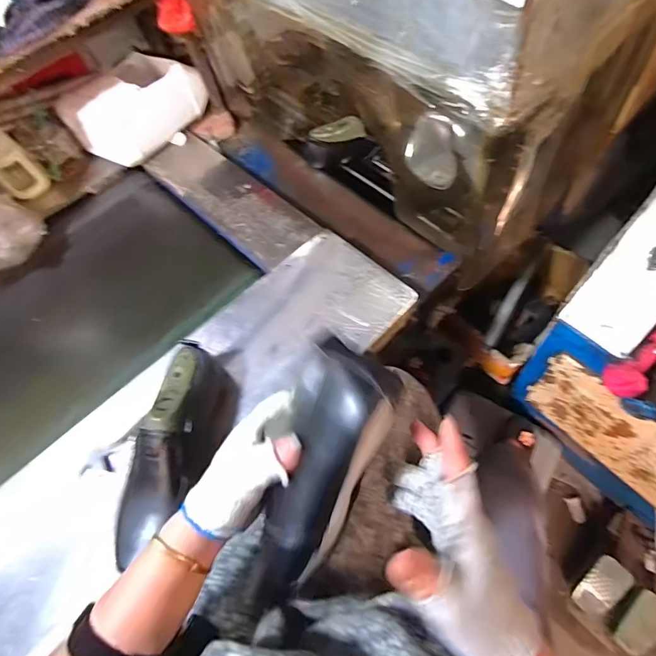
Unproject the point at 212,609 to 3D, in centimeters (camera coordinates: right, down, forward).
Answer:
(-12.1, 30.1, 50.7)

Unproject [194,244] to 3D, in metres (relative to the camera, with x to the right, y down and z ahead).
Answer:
(-0.312, -0.203, 1.064)

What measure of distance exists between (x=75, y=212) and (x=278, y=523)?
867mm

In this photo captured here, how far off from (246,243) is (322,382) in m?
0.52

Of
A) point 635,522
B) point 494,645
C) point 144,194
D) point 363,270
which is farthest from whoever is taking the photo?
point 635,522

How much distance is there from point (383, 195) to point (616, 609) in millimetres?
1137

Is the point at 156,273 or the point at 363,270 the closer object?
the point at 363,270

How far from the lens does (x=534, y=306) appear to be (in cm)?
113.9

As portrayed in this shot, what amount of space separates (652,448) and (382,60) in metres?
0.85

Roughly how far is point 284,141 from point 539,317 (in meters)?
0.81

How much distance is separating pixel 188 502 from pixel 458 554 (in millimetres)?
232

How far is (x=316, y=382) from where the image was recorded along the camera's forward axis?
36.0 cm

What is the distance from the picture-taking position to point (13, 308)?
0.88 metres

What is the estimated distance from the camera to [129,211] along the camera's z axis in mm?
986

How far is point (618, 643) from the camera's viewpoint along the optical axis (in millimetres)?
1005

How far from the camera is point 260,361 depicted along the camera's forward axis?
26.98 inches

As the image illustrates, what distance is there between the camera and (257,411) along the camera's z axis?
423 mm

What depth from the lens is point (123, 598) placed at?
15.01 inches

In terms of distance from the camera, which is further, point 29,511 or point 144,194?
point 144,194

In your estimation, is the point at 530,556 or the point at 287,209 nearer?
the point at 530,556

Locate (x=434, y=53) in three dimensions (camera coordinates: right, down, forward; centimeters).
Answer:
(12.7, -32.6, 48.6)

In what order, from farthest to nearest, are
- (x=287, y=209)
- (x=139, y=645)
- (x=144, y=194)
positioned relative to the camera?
(x=144, y=194) → (x=287, y=209) → (x=139, y=645)

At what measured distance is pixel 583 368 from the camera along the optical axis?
2.681 ft
